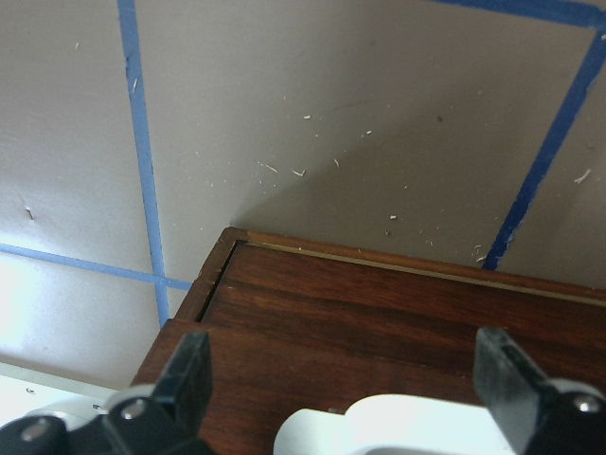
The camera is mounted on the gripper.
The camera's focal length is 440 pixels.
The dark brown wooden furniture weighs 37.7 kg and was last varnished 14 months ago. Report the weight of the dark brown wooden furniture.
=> The dark brown wooden furniture weighs 37.7 kg.
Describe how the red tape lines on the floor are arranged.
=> The tape lines are blue rather than red, and they cross to form a grid-like pattern.
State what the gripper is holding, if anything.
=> Nothing is visibly held between the gripper's fingers, which are spread apart.
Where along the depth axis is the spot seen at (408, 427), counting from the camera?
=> 184 millimetres
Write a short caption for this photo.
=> Dark wooden surface above a taped grey floor
